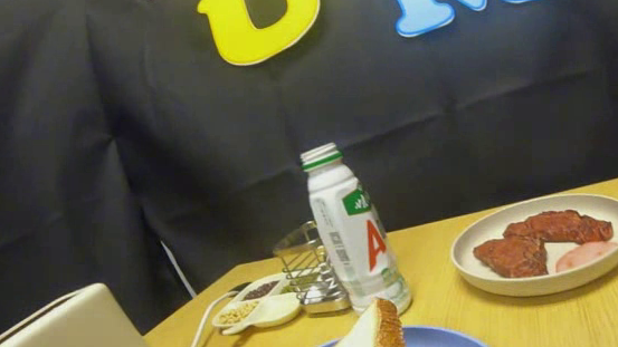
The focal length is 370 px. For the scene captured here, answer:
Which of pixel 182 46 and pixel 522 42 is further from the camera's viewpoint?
pixel 182 46

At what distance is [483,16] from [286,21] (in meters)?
0.40

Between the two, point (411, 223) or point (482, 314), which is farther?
point (411, 223)

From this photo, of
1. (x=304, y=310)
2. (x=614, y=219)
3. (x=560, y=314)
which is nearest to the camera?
(x=560, y=314)

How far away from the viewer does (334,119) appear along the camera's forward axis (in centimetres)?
72.8

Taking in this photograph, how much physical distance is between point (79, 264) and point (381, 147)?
2.792ft

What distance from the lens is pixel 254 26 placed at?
2.554ft

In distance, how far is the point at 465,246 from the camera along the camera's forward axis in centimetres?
39.7

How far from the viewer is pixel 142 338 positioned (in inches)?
10.75

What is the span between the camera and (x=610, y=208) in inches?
12.15

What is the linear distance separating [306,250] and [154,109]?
2.489 feet

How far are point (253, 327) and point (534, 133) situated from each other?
1.910 ft

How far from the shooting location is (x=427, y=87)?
63.2 centimetres

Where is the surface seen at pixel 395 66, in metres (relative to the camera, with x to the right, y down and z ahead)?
(0.151, -0.237, 0.653)

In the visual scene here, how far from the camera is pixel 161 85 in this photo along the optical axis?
0.93 meters

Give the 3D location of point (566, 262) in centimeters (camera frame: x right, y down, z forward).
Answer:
(24.1, 9.0, 27.5)

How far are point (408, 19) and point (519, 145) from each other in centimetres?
34.2

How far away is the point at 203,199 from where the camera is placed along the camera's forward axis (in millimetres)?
935

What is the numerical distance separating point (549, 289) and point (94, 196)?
109.8 centimetres

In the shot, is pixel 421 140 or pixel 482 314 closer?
pixel 482 314

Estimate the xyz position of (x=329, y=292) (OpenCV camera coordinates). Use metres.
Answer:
(0.020, 0.156, 0.399)

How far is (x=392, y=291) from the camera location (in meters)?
0.34

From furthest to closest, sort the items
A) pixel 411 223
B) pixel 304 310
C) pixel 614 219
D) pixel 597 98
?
pixel 411 223 → pixel 597 98 → pixel 304 310 → pixel 614 219
